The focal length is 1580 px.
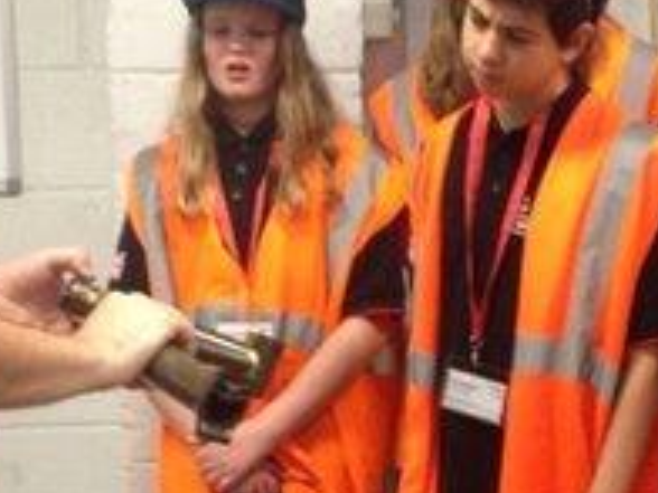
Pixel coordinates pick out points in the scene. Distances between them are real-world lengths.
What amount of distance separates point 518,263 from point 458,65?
47 centimetres

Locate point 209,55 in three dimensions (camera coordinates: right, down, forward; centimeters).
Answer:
(-18, -29, 239)

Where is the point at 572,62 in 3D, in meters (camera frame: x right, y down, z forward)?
(0.34, -0.26, 2.17)

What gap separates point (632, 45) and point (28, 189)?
1.14 m

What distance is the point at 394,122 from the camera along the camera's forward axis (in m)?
2.56

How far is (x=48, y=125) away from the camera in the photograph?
2.91 m

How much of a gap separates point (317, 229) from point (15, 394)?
1.10 m

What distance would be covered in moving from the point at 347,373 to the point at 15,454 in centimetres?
93

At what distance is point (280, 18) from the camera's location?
2378mm

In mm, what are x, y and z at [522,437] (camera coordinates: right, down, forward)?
(258, 255, 2110)

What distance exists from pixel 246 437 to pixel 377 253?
0.33m

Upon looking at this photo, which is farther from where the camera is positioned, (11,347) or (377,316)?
(377,316)

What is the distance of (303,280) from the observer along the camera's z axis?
2.39 metres

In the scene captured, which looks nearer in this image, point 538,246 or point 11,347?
point 11,347

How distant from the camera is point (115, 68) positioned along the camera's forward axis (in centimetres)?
254

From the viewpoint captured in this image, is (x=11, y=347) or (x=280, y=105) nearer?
(x=11, y=347)

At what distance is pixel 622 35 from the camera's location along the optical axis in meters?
2.50

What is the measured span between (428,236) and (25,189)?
1.00 meters

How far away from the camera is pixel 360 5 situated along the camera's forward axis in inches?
100

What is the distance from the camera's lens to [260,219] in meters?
2.40

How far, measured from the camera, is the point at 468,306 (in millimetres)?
2185
